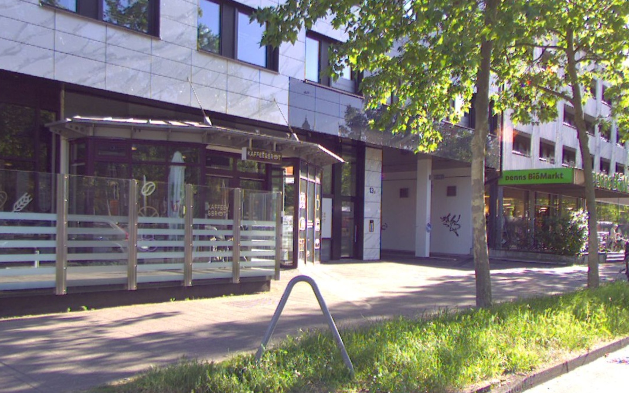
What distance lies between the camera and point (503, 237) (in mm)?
28236

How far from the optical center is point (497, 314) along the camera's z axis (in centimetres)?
789

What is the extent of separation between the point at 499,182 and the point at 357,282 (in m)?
16.9

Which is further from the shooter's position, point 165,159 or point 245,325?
point 165,159

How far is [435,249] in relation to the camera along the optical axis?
30.1 m

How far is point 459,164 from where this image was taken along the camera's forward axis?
2938 cm

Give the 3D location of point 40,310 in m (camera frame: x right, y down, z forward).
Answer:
(-4.21, 1.68, 8.56)

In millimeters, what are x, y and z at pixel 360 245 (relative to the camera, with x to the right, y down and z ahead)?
(1725, 1810, 22269)

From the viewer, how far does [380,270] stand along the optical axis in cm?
1709

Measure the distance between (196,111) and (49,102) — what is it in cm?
418

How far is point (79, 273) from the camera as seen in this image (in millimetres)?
9550

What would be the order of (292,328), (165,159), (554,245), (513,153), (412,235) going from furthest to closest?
(513,153) > (412,235) > (554,245) > (165,159) > (292,328)

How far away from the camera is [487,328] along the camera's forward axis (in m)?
7.14

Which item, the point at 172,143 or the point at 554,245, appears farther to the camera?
the point at 554,245

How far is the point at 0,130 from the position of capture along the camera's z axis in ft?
44.7

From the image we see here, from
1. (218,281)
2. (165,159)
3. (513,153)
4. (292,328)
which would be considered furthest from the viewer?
(513,153)

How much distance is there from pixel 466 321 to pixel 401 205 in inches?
974

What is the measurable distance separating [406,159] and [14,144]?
21033 millimetres

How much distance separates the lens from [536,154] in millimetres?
37445

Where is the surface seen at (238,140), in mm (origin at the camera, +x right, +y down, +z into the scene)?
(-1956, -1353, 14815)

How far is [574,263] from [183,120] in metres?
17.8

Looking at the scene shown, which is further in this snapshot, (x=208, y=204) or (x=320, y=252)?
(x=320, y=252)

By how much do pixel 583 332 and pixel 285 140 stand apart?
9.55m
